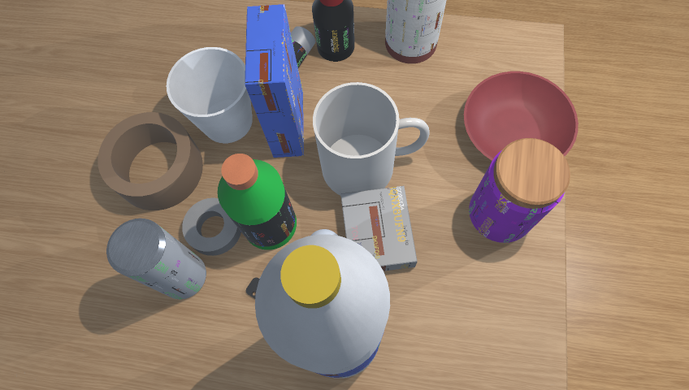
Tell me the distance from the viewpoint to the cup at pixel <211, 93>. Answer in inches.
25.0 inches.
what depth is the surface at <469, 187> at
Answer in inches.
23.7 inches.
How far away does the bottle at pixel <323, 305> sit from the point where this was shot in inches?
10.5 inches.
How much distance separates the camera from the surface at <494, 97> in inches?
24.9 inches.
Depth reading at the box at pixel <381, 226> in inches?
22.0 inches.
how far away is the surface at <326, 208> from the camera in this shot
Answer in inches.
23.6 inches.
